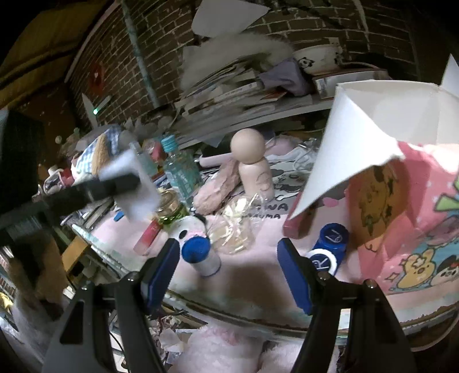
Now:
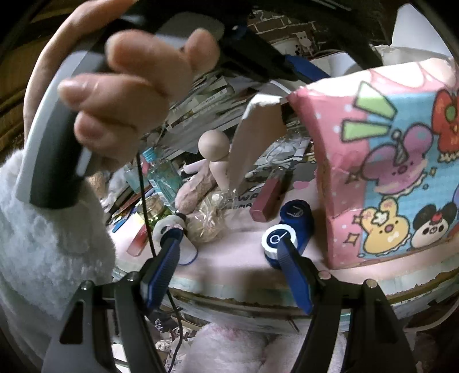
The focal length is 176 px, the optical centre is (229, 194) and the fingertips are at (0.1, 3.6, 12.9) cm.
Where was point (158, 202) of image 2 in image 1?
[175, 199]
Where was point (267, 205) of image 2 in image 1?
[301, 221]
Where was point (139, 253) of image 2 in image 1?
[147, 253]
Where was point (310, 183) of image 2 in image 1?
[340, 202]
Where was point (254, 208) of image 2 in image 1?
[288, 224]
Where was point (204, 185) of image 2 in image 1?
[227, 186]
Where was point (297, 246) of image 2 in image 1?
[334, 272]
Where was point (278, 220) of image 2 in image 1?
[313, 240]
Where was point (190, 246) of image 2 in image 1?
[215, 257]
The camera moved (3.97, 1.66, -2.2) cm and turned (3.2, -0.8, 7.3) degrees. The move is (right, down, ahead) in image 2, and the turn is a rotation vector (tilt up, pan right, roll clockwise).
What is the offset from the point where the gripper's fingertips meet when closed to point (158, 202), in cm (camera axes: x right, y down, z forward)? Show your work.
In image 1: (175, 199)
Lens distortion: too large to triangulate
Depth by eye ≈ 25.0 cm
Right of the camera ≈ -10.6 cm
Down from the camera ≈ 1.2 cm
Offset = (right, down, depth) - fingertips = (-10.6, 1.2, 25.0) - (0.1, 3.6, 12.9) = (-10.7, -2.4, 12.1) cm
Between the fingers? no
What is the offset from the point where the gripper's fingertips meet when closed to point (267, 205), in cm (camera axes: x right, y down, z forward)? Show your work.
In image 1: (301, 221)
Lens distortion: too large to triangulate
Depth by eye ≈ 19.1 cm
Right of the camera = (x - centre x) × depth / focal length = (267 - 229) × 19.1 / 176 = 4.1 cm
Down from the camera = (y - centre y) × depth / focal length = (205 - 194) × 19.1 / 176 = 1.2 cm
Offset = (right, down, depth) - fingertips = (4.1, 1.2, 19.1) - (0.1, 3.6, 12.9) = (4.0, -2.4, 6.2) cm
Between the fingers? no
